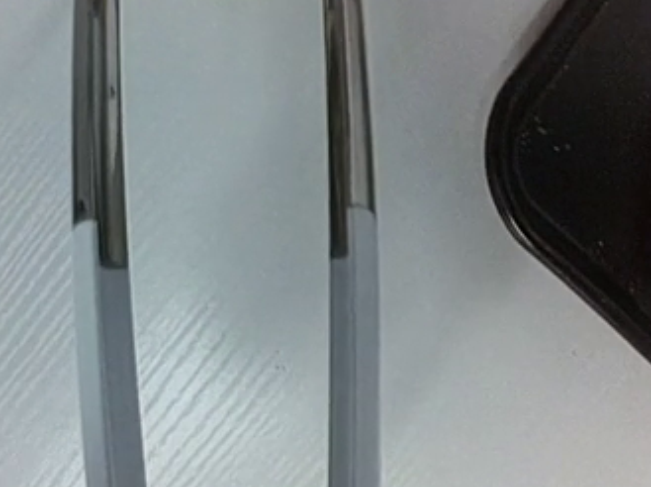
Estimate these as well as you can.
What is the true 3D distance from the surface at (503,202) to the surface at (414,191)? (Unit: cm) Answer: About 3.4 centimetres apart.
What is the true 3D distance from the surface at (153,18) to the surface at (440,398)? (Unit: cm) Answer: About 16.5 centimetres apart.
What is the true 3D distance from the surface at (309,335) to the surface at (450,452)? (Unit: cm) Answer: About 6.7 centimetres apart.
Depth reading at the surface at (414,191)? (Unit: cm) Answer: I'd say 22.8 centimetres.
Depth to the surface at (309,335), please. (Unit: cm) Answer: 23.0 centimetres from the camera.
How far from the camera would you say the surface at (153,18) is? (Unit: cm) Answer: Around 21.9 centimetres.
